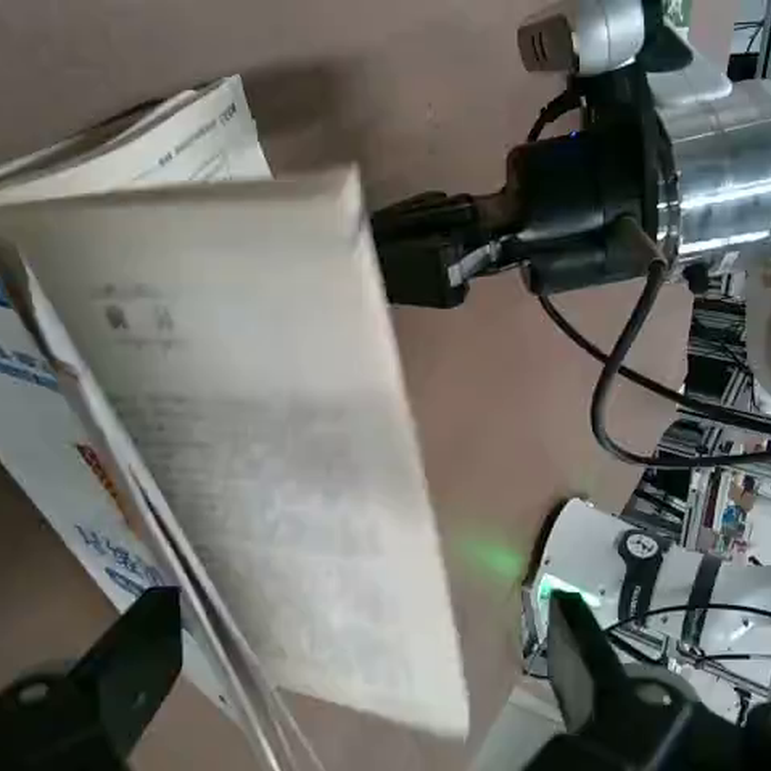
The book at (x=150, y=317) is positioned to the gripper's left.
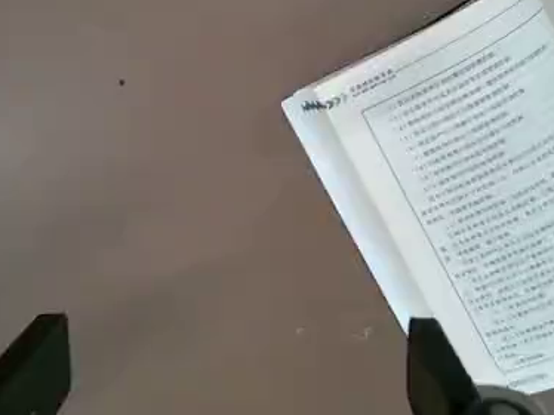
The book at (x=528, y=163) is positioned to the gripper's right.
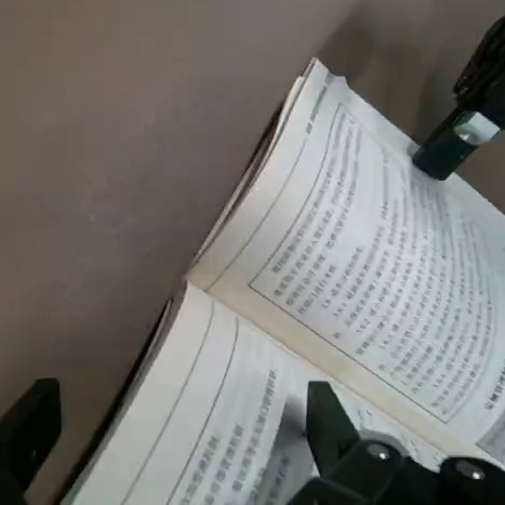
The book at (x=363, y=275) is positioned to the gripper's right.
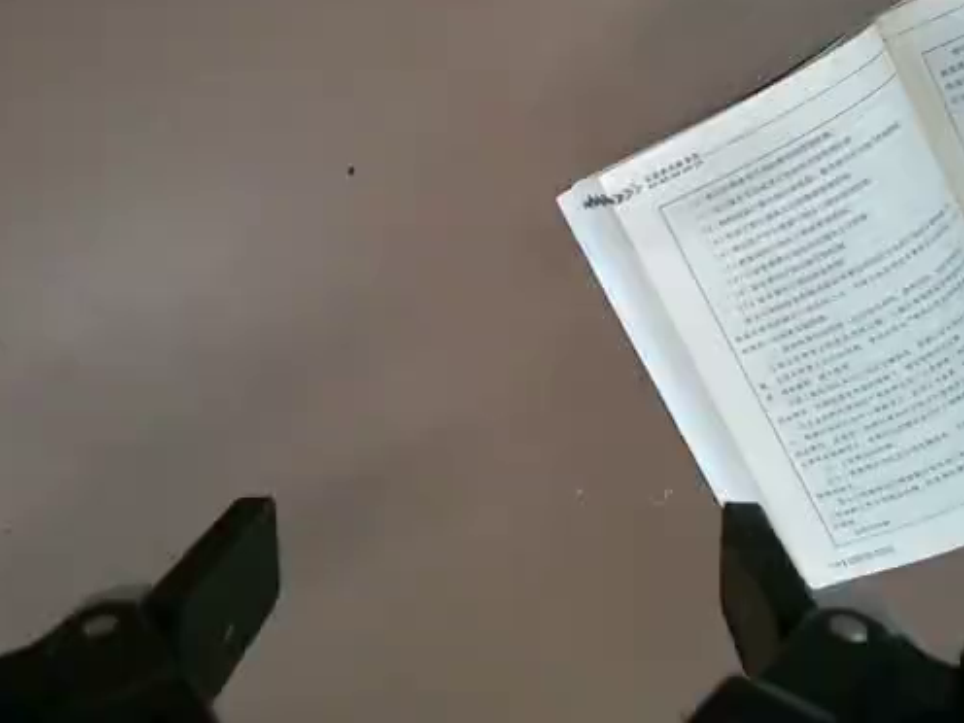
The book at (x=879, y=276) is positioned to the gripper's right.
